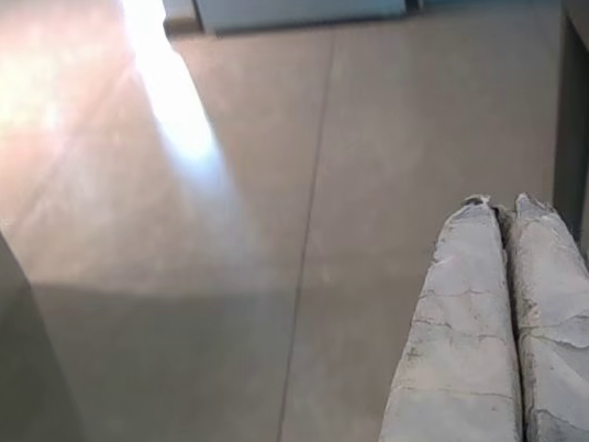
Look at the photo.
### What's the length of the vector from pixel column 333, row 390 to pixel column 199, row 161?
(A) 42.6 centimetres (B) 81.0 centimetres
(B)

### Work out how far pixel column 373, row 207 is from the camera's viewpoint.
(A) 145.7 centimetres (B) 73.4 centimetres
(A)

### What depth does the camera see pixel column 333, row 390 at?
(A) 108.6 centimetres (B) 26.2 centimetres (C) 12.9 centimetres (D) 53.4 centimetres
(A)

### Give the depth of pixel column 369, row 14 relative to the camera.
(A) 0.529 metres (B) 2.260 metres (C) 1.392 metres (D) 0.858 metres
(B)

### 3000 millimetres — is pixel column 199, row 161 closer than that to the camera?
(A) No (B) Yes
(B)

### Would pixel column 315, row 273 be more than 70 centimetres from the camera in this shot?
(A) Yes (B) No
(A)

